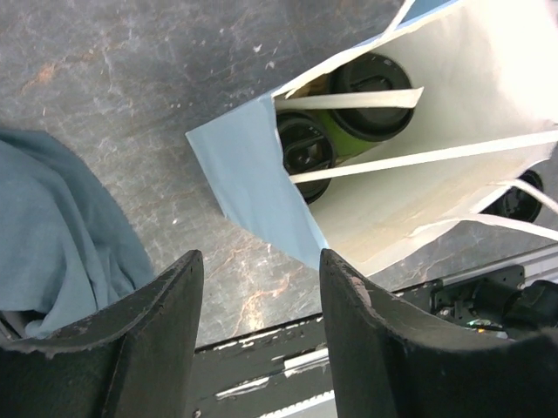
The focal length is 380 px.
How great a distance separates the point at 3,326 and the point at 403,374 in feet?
1.166

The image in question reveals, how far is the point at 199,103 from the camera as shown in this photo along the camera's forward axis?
431 millimetres

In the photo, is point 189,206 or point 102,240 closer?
point 102,240

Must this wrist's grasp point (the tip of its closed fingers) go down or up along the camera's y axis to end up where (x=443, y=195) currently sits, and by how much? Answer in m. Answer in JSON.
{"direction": "up", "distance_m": 0.029}

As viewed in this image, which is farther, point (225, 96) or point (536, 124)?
point (225, 96)

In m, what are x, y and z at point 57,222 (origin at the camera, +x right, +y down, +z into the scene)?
(-0.180, 0.011, 0.299)

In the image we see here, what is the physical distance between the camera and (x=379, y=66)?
1.147ft

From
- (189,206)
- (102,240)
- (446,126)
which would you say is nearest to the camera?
(446,126)

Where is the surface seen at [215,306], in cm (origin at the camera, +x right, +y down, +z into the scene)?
(-7.9, 12.2, 46.5)

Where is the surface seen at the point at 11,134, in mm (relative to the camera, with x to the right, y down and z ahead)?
(-260, -72, 354)

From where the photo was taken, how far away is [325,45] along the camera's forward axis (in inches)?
19.04

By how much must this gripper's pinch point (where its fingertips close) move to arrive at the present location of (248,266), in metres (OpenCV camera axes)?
(-0.031, 0.054, 0.328)

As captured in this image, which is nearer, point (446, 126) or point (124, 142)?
point (446, 126)

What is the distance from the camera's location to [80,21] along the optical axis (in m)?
0.377

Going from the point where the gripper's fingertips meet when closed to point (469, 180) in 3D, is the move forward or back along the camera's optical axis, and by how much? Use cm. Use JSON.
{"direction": "forward", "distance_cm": 12.9}

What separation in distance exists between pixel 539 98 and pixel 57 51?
434 mm

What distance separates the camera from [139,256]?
41.1 cm

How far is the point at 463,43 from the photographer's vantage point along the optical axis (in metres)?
0.310

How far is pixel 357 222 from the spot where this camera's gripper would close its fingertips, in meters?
0.150

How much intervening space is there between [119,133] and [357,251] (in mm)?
296

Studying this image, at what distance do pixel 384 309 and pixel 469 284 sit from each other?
0.604m

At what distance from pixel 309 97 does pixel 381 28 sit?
24.9 centimetres

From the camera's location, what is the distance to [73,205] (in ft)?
1.067

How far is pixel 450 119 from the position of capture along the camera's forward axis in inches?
13.97

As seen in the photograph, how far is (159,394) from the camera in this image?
86mm

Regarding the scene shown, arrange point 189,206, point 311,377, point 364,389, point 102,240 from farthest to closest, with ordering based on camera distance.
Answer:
point 311,377 > point 189,206 > point 102,240 > point 364,389

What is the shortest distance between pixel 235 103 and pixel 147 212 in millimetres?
164
